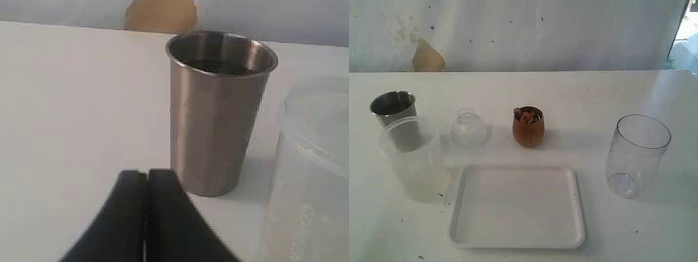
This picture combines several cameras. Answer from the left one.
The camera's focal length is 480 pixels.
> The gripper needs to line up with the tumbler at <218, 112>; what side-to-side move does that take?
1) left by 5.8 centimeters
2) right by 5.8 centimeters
2
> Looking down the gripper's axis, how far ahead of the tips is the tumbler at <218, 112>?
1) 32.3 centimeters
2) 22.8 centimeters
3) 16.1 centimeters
2
